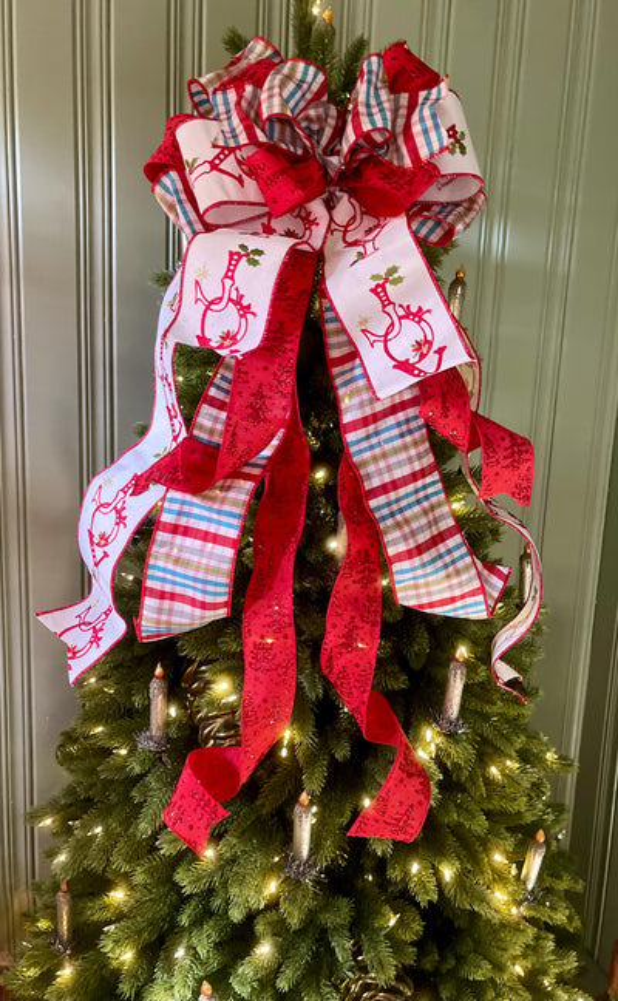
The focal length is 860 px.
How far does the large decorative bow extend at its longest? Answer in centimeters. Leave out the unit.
84.5
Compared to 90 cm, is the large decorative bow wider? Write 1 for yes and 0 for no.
0
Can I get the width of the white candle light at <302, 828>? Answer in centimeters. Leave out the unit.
1.7
